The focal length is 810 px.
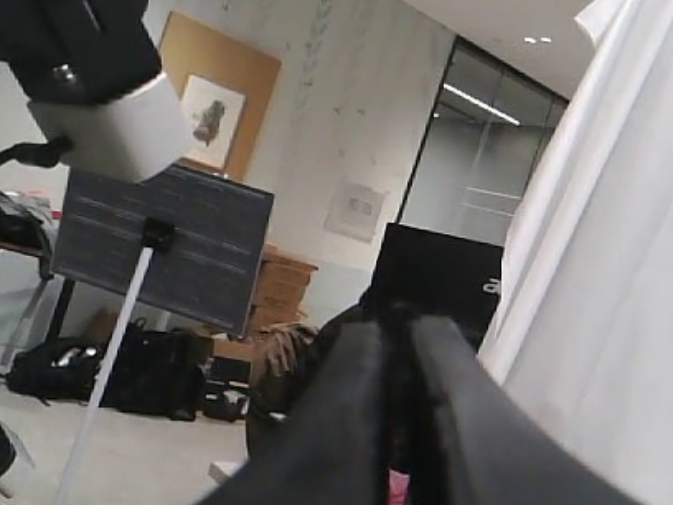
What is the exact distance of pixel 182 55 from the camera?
6.02 meters

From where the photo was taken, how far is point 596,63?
120.8cm

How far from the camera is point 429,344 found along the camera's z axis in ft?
0.35

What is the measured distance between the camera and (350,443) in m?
0.08

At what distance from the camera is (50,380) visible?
15.521 feet

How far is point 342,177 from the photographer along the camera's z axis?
675.6 cm

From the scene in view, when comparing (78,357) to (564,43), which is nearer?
(78,357)

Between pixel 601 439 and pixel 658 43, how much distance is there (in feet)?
1.88

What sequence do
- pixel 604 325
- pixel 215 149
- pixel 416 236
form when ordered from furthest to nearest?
1. pixel 215 149
2. pixel 416 236
3. pixel 604 325

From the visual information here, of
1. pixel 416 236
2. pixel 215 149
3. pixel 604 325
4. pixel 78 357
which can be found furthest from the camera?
pixel 215 149

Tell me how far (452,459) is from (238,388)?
5.76 m

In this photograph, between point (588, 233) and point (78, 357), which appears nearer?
point (588, 233)

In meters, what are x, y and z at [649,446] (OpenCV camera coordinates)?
(0.366, 0.226, 0.965)

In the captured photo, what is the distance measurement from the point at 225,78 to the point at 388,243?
4771 millimetres

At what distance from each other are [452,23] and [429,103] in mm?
698

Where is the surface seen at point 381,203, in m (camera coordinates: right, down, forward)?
(0.390, -0.418, 6.949)

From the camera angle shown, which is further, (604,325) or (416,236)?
(416,236)

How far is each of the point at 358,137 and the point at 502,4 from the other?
5.187 feet

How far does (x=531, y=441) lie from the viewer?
0.271 ft

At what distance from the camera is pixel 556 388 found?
108.5 cm

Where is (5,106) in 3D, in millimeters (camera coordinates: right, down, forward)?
(-2018, -897, 5025)

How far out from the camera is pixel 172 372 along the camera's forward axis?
5452 mm

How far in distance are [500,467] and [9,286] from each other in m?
5.37
